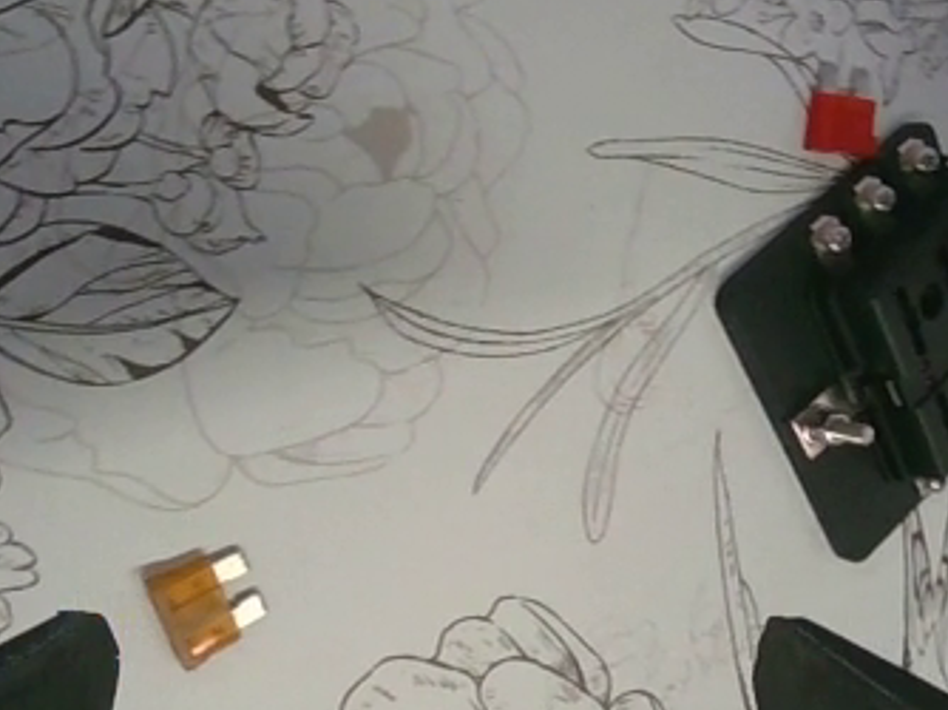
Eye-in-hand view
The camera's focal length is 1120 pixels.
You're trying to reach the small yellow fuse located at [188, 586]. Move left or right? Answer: I'd say left.
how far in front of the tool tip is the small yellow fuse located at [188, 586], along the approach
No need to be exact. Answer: Looks like 4 centimetres.
